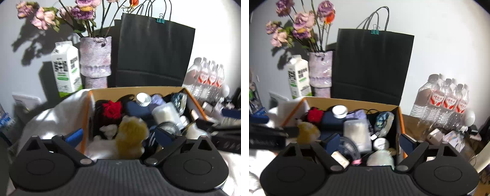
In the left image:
Question: Determine the physical width of the white-lidded jar seen at (144, 98).
Answer: 0.042 m

Question: Compute the norm of the vector from the yellow plush seen at (131, 132) to the milk carton seen at (66, 67).
Answer: 0.283 m

Question: What's the range from the camera to the milk carton seen at (66, 67)?
Answer: 0.324 m

Question: Which is farther out, the yellow plush seen at (131, 132) or the white-lidded jar seen at (144, 98)?
Answer: The white-lidded jar

Question: Which of the open cardboard box seen at (135, 89) and the white cloth seen at (57, 115) is at the greater distance from the camera?
Answer: The open cardboard box

